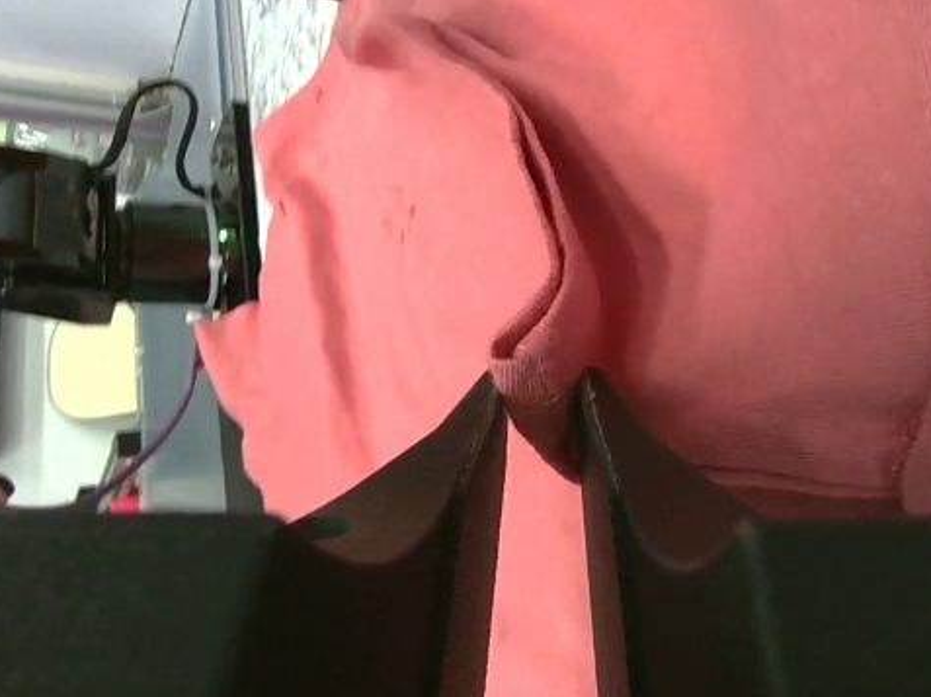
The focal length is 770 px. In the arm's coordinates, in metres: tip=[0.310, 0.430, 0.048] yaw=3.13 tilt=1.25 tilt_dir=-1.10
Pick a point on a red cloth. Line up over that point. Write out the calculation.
Red cloth: at (768, 114)
Where the gripper would land: (542, 382)
Error right in the picture ≈ 0.039 m
Error up in the picture ≈ 0.047 m
Picture right, in the arm's axes = (cos(yaw), sin(yaw)) = (cos(3.13), sin(3.13)) = (-1.000, 0.012)
Picture up, in the arm's axes = (-sin(yaw), cos(yaw)) = (-0.012, -1.000)
Move = error right × picture right + error up × picture up = 0.039 × (-1.000, 0.012) + 0.047 × (-0.012, -1.000) = (-0.040, -0.047) m
Goal = tip + move = (0.310, 0.430) + (-0.040, -0.047) = (0.270, 0.383) m
Length of the move = √((-0.040)² + (-0.047)²) = 0.062 m
Lined up already (within 0.02 m)? 0.062 ≥ 0.02, so no
